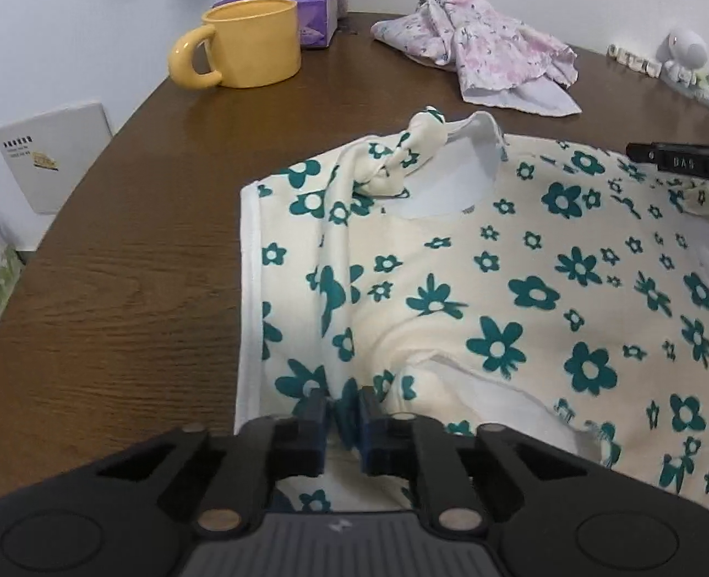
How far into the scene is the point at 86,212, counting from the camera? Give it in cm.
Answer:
Approx. 25.4 cm
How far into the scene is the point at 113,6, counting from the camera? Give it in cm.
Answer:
Approx. 54.1 cm
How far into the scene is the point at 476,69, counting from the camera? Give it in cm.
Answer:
Approx. 36.0 cm
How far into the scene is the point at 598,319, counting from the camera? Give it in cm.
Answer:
Approx. 20.0 cm
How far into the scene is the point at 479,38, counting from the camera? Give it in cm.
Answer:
Approx. 36.5 cm
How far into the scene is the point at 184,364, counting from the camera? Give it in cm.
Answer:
Approx. 18.3 cm
